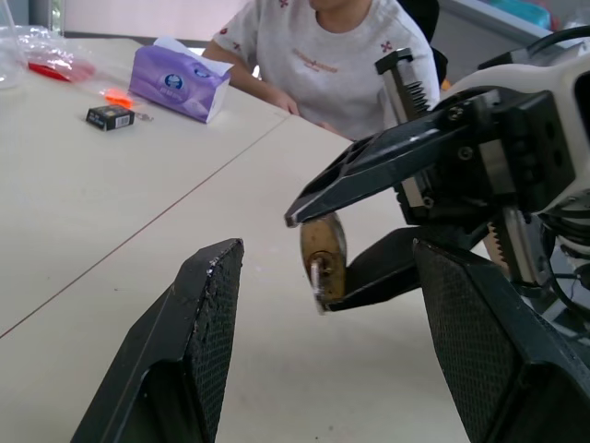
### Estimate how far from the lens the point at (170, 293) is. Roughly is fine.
about 7cm

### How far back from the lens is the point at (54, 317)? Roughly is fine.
about 21cm

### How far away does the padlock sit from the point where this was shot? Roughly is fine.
about 13cm

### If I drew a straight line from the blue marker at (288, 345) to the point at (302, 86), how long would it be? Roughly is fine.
blue marker not visible

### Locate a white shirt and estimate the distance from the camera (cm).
(323, 55), 84cm

